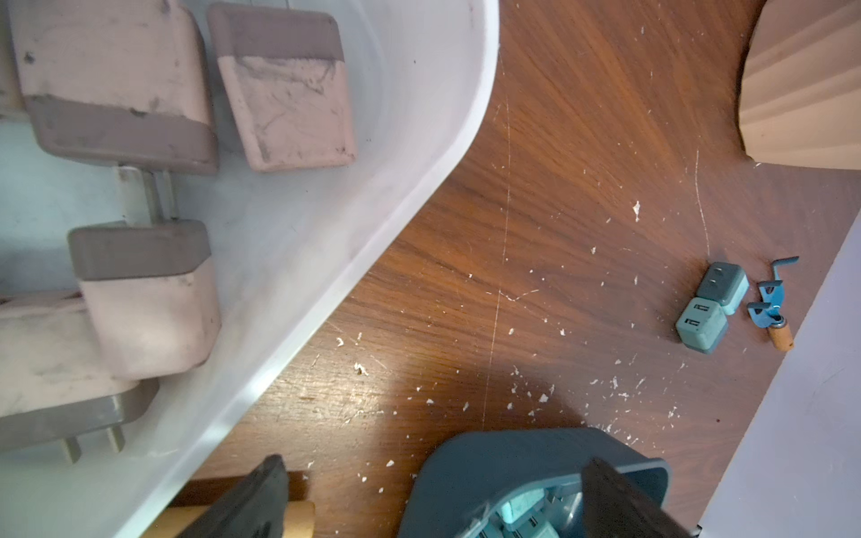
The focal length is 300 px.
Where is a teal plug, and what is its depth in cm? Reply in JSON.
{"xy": [701, 326], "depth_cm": 31.0}
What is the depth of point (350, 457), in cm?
18.8
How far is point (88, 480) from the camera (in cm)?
11.3
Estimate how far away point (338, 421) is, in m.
0.18
